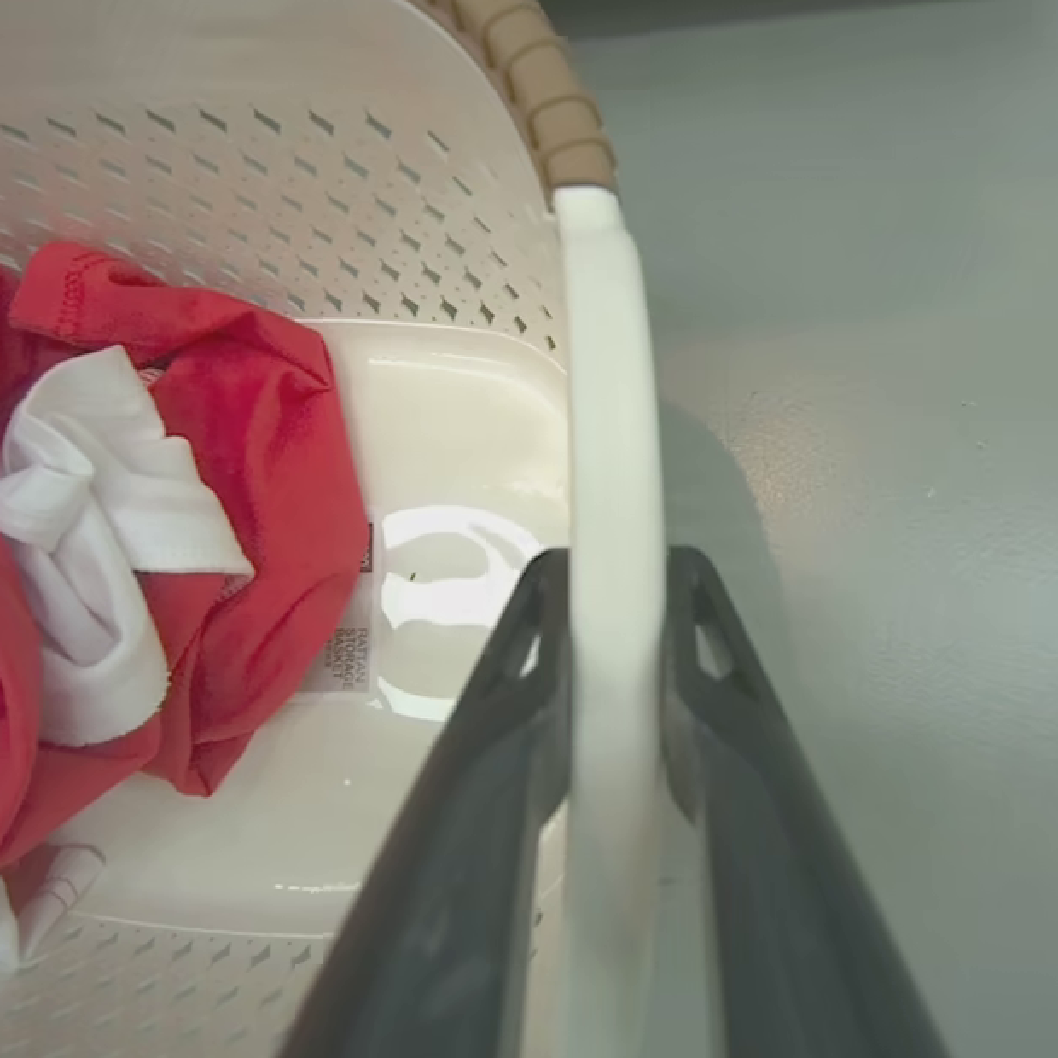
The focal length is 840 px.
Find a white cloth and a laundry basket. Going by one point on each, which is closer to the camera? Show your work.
White cloth: at (99, 505), depth ≈ 19.5 cm
Laundry basket: at (214, 74), depth ≈ 16.9 cm
Depths: 16.9 < 19.5
Closer to the camera: laundry basket
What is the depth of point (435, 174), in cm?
17.9
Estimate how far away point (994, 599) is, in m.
0.256
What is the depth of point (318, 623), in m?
0.228
